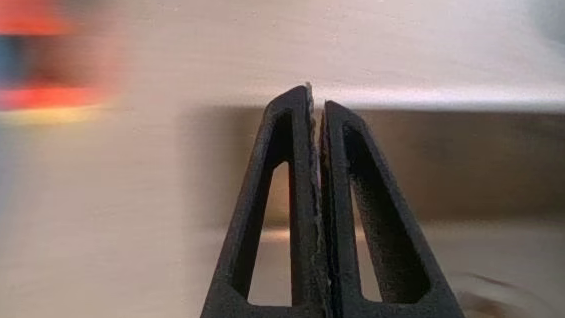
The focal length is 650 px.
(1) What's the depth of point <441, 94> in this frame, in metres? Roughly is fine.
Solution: 0.40
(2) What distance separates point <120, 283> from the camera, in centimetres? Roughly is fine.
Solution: 31
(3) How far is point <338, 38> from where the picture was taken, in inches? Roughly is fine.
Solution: 15
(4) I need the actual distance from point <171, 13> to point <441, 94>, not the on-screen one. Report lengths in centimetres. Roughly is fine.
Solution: 17
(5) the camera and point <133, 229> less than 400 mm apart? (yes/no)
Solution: yes
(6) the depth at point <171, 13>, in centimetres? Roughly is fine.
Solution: 37
